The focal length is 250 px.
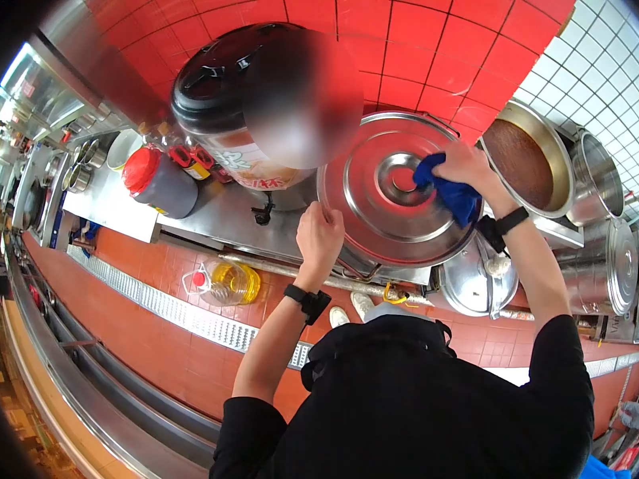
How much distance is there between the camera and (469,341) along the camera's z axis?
1356 millimetres

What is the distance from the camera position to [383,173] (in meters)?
0.492

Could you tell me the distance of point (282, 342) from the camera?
0.366 metres

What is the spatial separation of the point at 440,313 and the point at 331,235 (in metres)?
1.376

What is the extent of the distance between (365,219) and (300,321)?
23.3cm

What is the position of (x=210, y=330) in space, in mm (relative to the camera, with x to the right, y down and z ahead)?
(-791, 640, 1548)

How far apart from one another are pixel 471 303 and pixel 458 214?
47.1 centimetres

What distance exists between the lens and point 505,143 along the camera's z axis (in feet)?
2.192

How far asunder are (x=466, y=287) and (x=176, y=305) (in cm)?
187.0

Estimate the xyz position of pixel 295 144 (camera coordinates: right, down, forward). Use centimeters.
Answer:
(-4.3, -16.7, 40.9)

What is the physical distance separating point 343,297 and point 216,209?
93.9 cm

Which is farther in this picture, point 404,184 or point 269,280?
point 269,280

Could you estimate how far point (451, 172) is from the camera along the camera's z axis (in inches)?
15.09

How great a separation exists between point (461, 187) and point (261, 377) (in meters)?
0.470

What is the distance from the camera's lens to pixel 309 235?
443mm

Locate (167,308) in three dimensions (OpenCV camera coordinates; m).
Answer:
(-1.209, 0.528, 1.607)

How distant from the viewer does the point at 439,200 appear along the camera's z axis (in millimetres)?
464

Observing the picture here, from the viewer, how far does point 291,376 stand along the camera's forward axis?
587 millimetres

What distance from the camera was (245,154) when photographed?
38.9 centimetres
